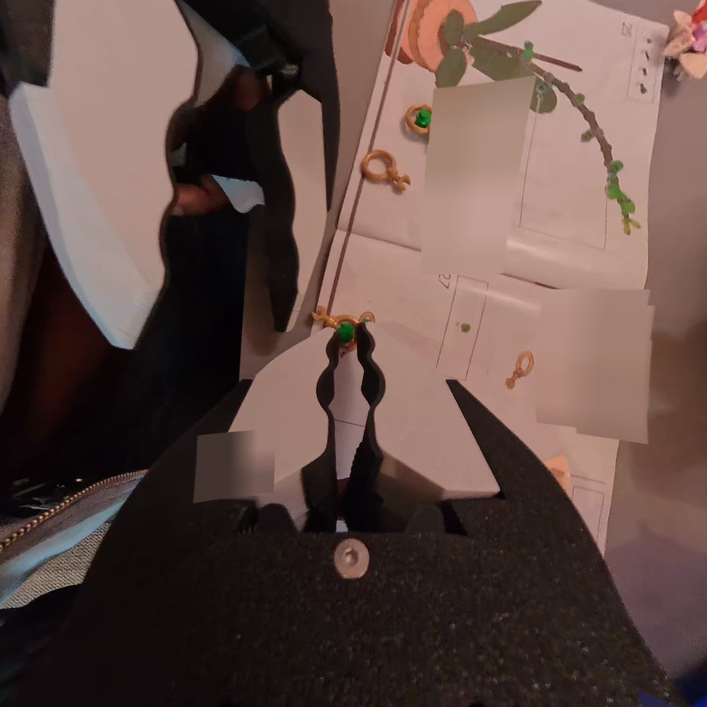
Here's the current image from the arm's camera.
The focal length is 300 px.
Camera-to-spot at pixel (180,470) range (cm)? 6.7 cm
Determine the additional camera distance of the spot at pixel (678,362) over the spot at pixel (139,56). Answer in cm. 10.5 cm
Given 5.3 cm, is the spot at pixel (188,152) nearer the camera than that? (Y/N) N
